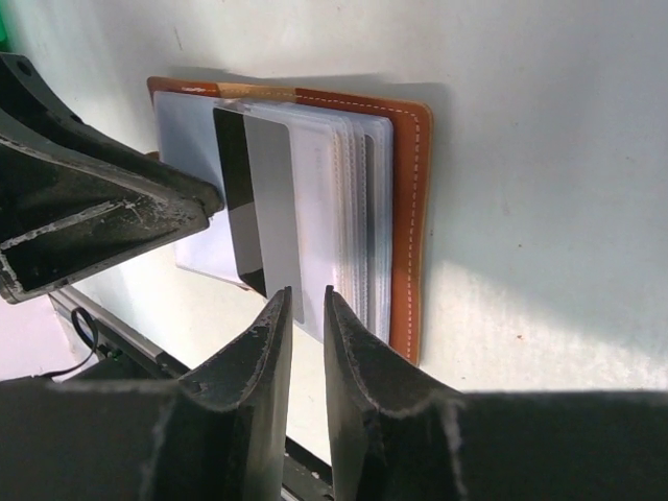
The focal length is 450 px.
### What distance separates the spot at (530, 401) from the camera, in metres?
0.034 m.

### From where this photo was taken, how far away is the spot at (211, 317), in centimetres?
29.6 cm or so.

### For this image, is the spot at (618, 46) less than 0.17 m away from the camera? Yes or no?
yes

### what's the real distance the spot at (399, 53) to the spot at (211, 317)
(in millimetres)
218 mm

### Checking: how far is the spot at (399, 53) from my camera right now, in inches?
The depth is 5.2 in.

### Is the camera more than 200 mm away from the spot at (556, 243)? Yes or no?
no

